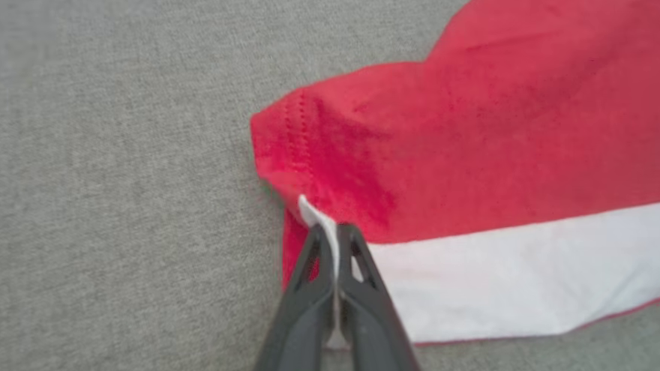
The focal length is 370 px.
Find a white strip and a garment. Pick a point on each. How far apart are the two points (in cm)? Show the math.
White strip: at (526, 281), depth ~ 11.7 cm
Garment: at (569, 166), depth ~ 12.2 cm
Offset across the image ~ 4.1 cm
Depth offset = 12.2 - 11.7 = 0.5 cm
Straight-line distance = sqrt(offset across the image**2 + depth offset**2) = sqrt(4.1**2 + 0.5**2) = 4.1 cm
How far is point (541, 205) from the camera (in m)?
0.123
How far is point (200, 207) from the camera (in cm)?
11.9
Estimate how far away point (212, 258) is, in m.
0.112
